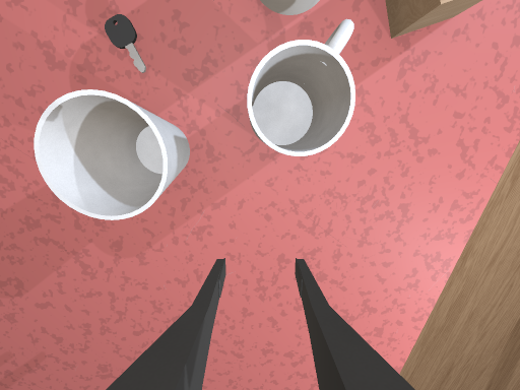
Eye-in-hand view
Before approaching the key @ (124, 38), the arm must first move 12.7 centimeters left and 14.6 centimeters up.
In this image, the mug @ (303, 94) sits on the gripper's right.
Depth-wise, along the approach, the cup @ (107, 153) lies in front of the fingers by 10.2 centimeters.
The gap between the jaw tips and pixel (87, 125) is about 16.4 centimeters.
